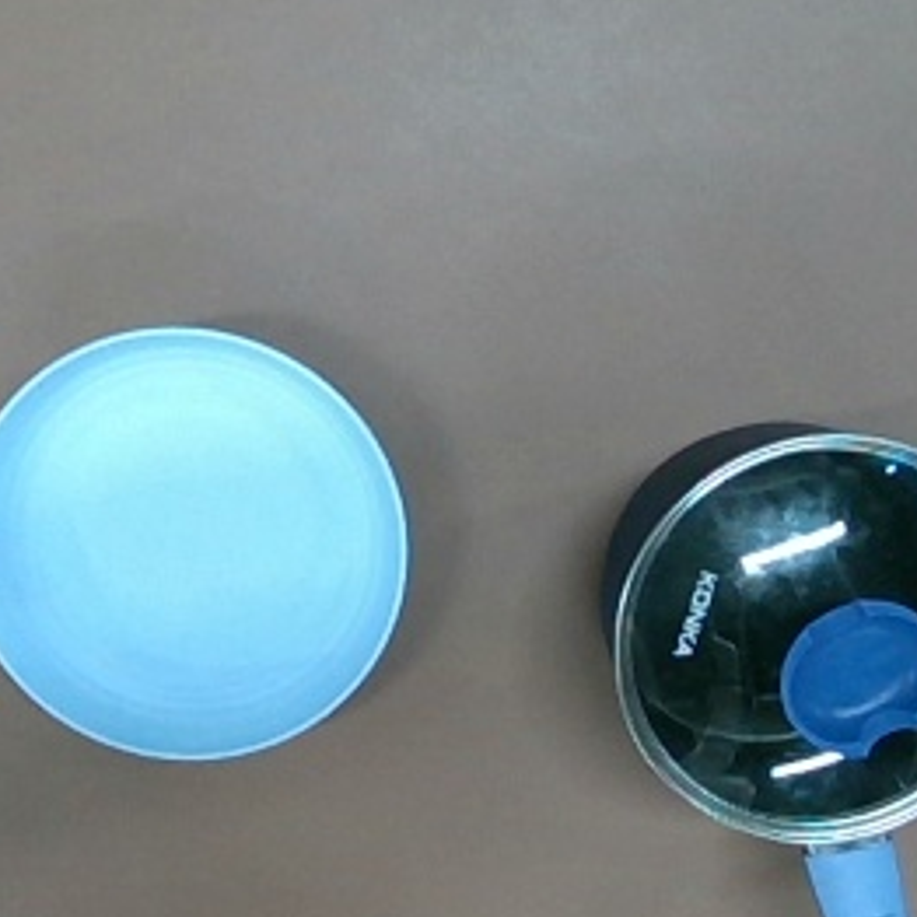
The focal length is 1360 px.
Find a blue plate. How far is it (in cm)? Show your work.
Location: (183, 544)
Endpoints: (183, 330), (183, 761)
Size in pixels = 761 - 330 = 431 px
Physical size ≈ 19.5 cm
Depth = focal length × physical size / size in pixels = 1360 × 19.5 / 431 = 61.5 cm
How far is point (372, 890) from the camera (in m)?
0.658
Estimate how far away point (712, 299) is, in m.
0.603
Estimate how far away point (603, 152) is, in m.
0.591
